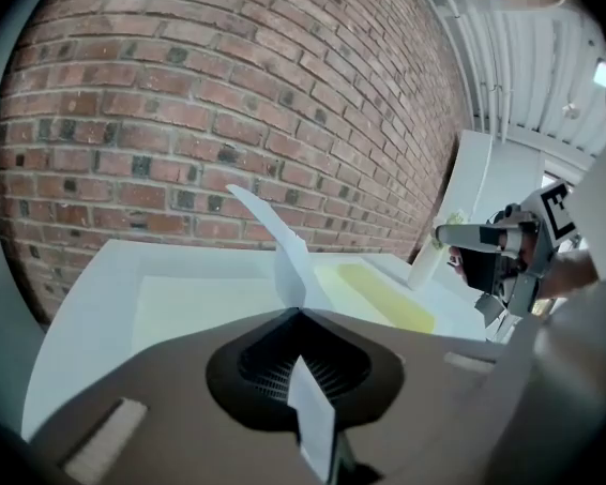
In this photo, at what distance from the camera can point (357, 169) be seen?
1.679 feet

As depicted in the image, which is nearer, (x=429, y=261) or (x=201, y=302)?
(x=201, y=302)

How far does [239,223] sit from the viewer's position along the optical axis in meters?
0.390

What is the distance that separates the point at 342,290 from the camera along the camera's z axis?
401 mm

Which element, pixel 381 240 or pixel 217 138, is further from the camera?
pixel 381 240

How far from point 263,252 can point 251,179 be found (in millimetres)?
203

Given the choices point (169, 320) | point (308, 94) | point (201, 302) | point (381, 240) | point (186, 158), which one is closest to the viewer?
point (169, 320)

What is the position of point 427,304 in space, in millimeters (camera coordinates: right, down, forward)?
(430, 221, 462)

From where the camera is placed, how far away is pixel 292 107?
313 millimetres

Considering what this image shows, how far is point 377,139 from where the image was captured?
1.628 feet

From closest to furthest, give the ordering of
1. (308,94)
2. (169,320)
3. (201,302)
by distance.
1. (169,320)
2. (201,302)
3. (308,94)

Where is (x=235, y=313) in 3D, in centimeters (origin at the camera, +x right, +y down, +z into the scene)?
(-10.9, 11.5, 23.9)

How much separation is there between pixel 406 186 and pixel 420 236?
760 mm

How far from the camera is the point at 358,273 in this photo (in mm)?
435

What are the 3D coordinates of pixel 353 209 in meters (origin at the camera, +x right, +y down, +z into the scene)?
(0.197, -0.128, 0.599)

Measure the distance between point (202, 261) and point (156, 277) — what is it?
0.107m

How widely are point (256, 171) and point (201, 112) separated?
0.175 metres

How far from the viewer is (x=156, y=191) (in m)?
0.255

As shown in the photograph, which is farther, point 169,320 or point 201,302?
point 201,302

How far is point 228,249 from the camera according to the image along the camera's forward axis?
1.302ft

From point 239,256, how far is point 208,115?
328mm

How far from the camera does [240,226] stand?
1.297 feet

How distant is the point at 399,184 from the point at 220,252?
0.828 meters
